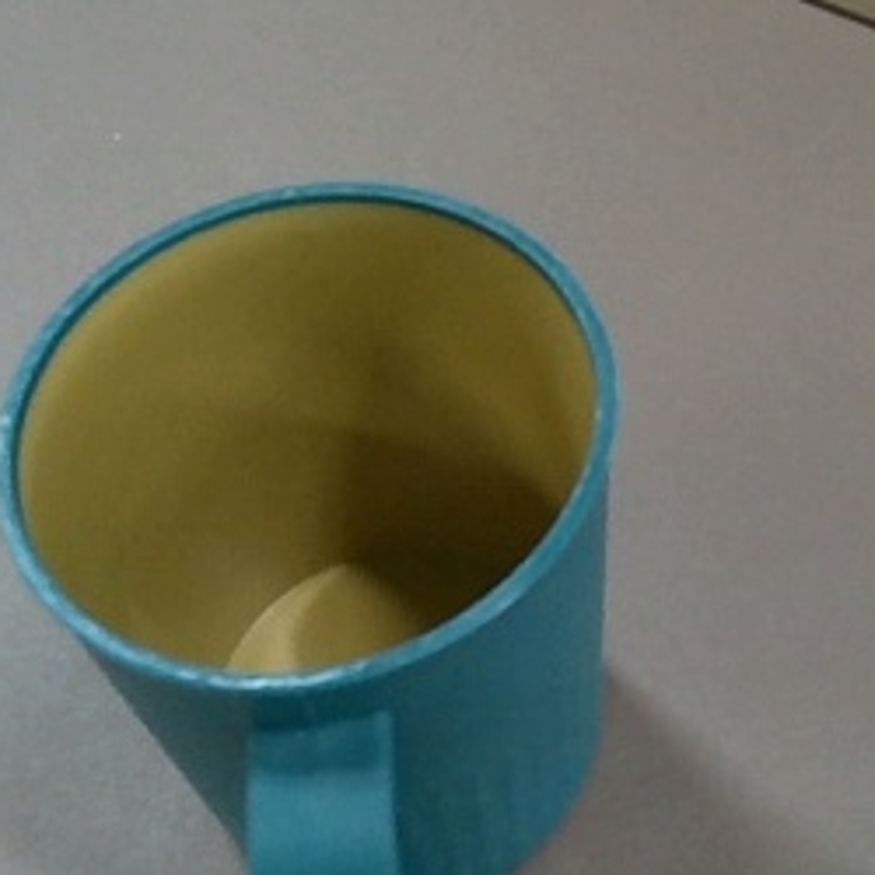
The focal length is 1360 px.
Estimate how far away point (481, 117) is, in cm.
35.0
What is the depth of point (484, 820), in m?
0.21
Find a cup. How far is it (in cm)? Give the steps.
Location: (302, 439)
Edges: (172, 226), (555, 828)
Apparent size = √((555 - 172)² + (828 - 226)²) = 714 px
True size ≈ 11.6 cm
Depth = focal length · true size / apparent size = 1360 · 11.6 / 714 = 22.1 cm
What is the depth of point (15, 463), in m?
0.18
